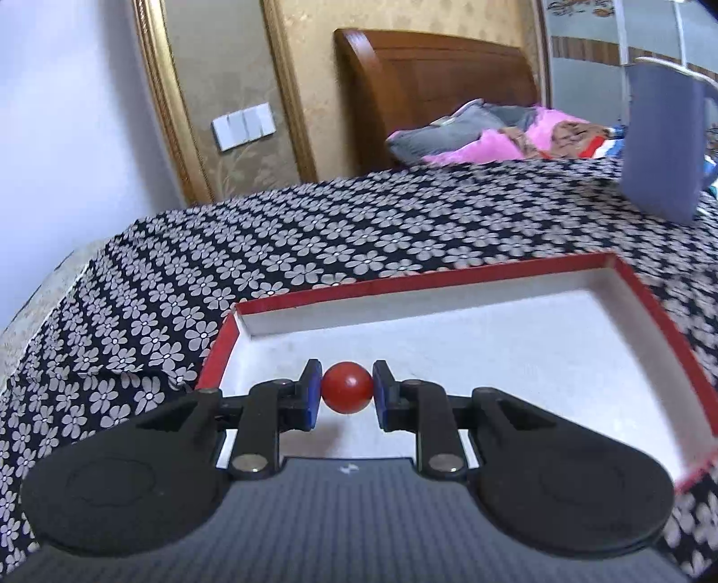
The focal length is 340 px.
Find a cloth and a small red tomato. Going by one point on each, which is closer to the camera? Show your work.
Cloth: pixel (148, 306), depth ~ 33.4 cm
Small red tomato: pixel (348, 385), depth ~ 13.3 cm
Comparison: 13.3 < 33.4
Closer to the camera: small red tomato
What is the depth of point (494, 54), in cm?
144.7
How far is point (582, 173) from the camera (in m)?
0.445
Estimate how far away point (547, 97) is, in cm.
233.0
